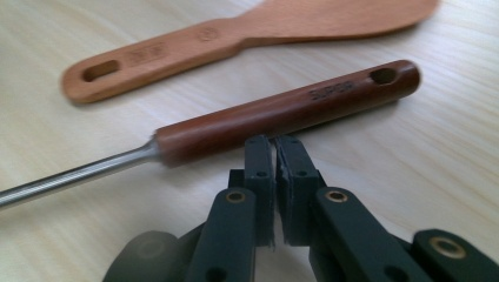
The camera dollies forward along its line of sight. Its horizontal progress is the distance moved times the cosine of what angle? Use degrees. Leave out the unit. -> 65
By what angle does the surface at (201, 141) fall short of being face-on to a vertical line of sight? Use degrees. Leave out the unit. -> 37
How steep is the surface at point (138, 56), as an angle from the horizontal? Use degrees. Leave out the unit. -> 2
